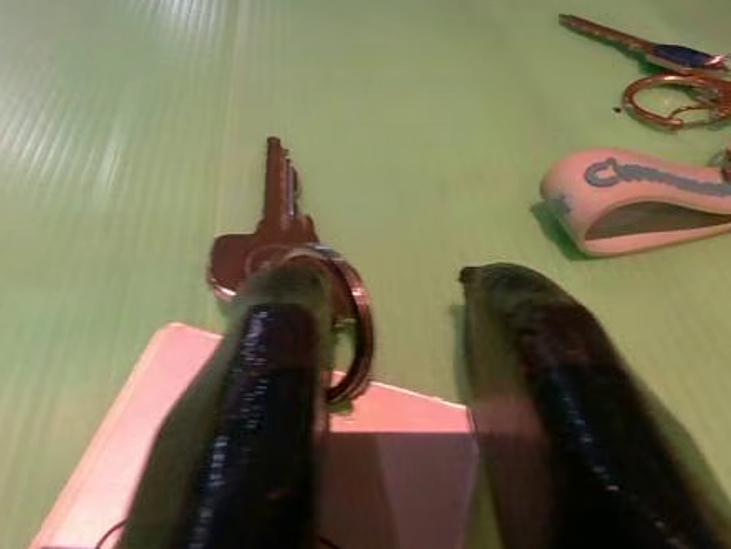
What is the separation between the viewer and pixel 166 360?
110 mm

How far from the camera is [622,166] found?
13.6 centimetres

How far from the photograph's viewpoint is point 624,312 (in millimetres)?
123

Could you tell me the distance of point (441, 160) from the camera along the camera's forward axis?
15.3 cm

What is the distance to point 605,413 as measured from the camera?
2.67 inches

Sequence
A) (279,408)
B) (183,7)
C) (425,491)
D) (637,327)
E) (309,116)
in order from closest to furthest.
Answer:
(279,408)
(425,491)
(637,327)
(309,116)
(183,7)

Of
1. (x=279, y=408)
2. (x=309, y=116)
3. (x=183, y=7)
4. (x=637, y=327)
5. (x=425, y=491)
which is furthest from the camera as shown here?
(x=183, y=7)

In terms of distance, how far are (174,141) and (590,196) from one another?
0.094m

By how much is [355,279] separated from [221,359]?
0.137 feet

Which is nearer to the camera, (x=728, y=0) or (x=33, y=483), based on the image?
(x=33, y=483)

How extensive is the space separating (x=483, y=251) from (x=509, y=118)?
4.9 centimetres

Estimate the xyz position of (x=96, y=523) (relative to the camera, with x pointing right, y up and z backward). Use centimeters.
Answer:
(-3.6, -3.4, -9.3)

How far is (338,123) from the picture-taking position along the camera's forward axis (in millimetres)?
162

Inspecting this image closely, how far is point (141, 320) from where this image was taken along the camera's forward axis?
4.70 inches

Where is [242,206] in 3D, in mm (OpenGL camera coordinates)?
(-26, 14, -140)

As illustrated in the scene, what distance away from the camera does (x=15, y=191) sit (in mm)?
144

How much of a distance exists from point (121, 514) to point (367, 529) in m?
0.033

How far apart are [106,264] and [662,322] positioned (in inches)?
4.07

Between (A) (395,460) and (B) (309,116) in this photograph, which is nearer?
(A) (395,460)

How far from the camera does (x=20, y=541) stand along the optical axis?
0.305 feet

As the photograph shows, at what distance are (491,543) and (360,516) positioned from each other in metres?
0.017

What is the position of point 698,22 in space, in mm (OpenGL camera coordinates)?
(101, 77, -201)

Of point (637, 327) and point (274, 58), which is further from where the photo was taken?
point (274, 58)
